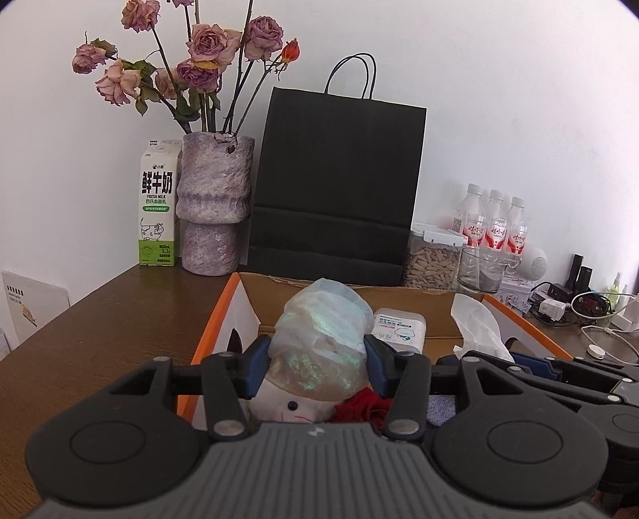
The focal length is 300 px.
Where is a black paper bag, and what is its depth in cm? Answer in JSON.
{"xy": [338, 173], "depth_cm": 44.8}
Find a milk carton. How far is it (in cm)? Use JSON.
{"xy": [158, 229], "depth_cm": 48.3}
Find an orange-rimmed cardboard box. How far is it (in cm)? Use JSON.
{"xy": [251, 302], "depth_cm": 33.4}
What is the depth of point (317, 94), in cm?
42.2
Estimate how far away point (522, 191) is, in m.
0.554
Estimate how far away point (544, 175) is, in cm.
54.0
